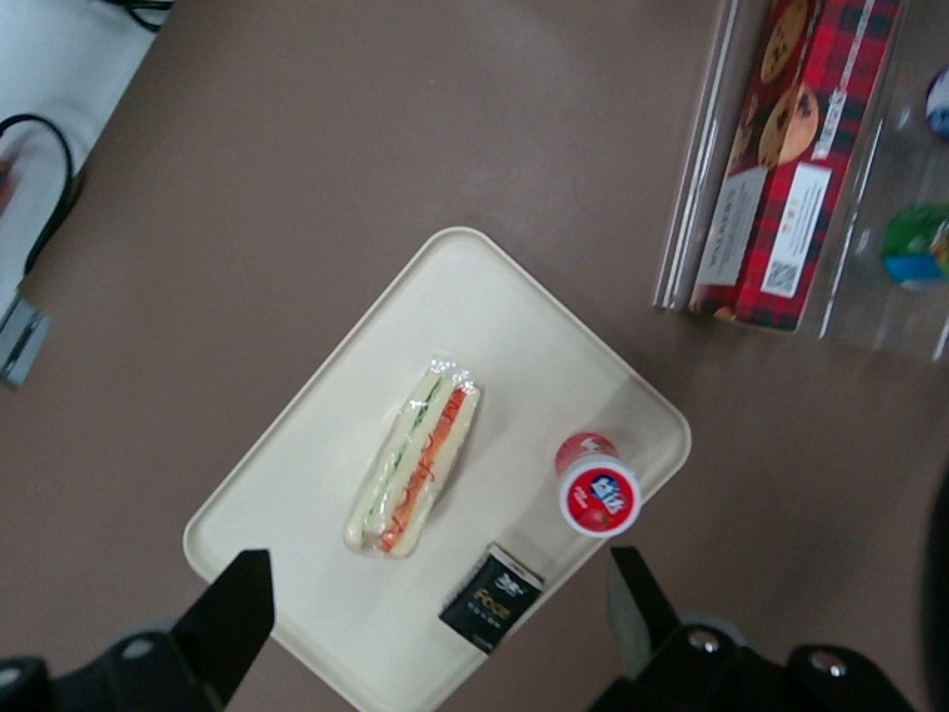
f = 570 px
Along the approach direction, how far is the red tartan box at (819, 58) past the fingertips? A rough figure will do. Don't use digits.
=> Seven inches.
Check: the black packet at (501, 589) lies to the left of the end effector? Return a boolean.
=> False
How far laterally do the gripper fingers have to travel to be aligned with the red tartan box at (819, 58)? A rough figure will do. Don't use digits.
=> Eight inches to the right.
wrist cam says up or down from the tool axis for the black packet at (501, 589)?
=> Down.
